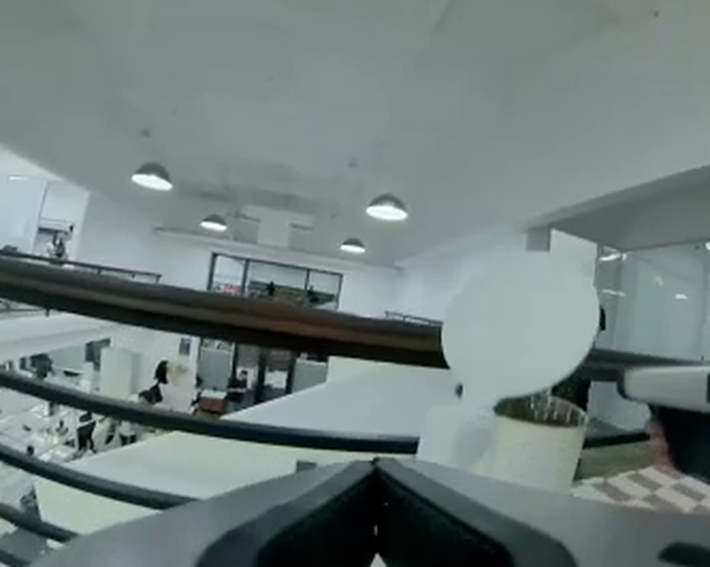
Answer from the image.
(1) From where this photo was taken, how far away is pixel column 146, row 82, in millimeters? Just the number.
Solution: 3244
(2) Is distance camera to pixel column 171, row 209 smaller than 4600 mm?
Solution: no
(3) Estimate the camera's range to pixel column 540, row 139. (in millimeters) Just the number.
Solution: 2862
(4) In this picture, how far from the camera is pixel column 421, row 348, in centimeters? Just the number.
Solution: 55.2
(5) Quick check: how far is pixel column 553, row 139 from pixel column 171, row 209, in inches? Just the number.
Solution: 249.4
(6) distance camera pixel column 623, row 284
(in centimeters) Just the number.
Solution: 365.6
